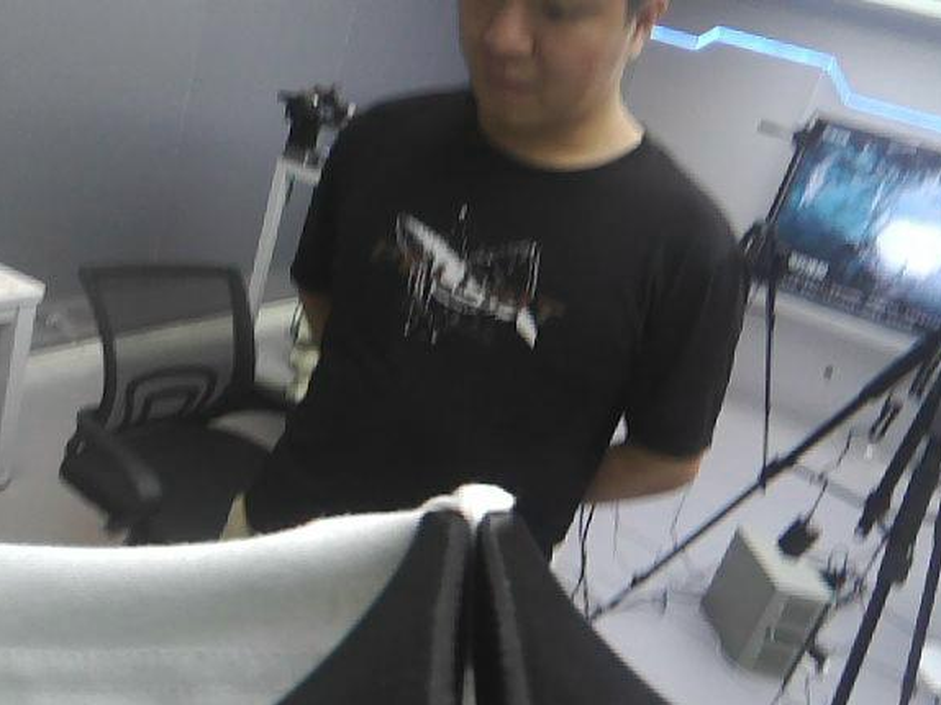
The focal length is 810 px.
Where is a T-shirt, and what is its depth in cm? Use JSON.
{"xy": [520, 304], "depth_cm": 73.0}
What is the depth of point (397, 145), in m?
0.781
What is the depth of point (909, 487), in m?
1.414
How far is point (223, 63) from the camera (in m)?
3.314
